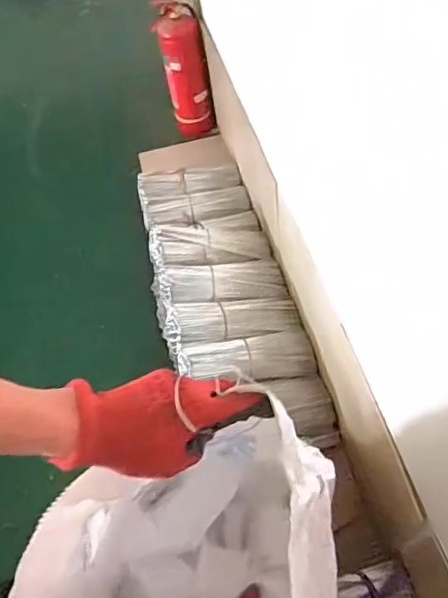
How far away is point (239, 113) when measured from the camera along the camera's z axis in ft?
5.389

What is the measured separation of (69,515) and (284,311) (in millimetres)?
877

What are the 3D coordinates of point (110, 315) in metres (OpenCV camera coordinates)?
(-0.413, 0.058, 1.941)

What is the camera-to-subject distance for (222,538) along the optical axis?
0.717m

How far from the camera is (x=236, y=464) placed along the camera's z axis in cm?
74.5

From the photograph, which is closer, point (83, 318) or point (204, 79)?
point (204, 79)

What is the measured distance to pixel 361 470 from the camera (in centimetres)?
110.9

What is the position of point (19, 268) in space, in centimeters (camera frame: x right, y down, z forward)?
(-75.6, -11.5, 197.7)

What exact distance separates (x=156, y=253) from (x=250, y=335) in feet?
1.098

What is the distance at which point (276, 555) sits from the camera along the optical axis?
2.167ft

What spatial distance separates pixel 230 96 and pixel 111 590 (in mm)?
1379

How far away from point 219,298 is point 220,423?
0.891 metres

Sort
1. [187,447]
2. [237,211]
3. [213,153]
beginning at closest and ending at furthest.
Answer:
[187,447] → [237,211] → [213,153]

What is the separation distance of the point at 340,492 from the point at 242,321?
0.430 meters

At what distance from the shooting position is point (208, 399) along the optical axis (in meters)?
0.432

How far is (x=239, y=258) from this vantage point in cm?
138.3

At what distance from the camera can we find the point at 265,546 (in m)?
0.672

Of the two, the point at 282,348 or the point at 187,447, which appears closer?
the point at 187,447

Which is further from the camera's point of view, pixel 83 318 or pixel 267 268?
pixel 83 318

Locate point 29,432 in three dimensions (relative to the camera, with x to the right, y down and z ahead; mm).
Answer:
(-133, 91, 371)

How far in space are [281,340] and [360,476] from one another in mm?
339

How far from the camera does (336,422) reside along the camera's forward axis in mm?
1166

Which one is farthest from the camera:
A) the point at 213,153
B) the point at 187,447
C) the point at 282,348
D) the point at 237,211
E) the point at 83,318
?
the point at 83,318
